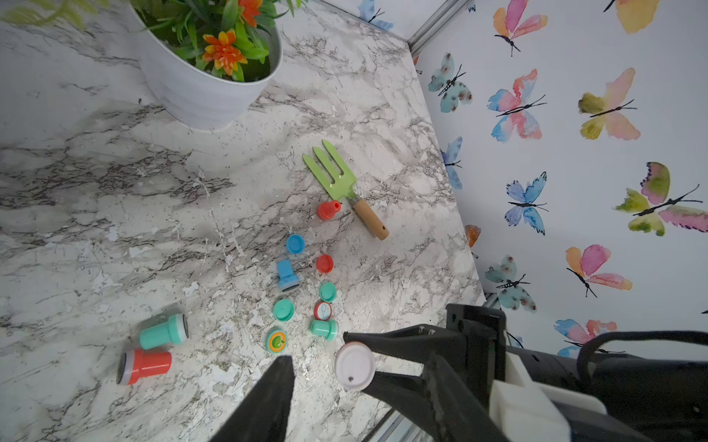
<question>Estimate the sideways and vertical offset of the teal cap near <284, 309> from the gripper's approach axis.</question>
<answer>9.6 centimeters to the left / 15.1 centimeters down.</answer>
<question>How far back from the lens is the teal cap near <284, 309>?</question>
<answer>32.6 centimeters.</answer>
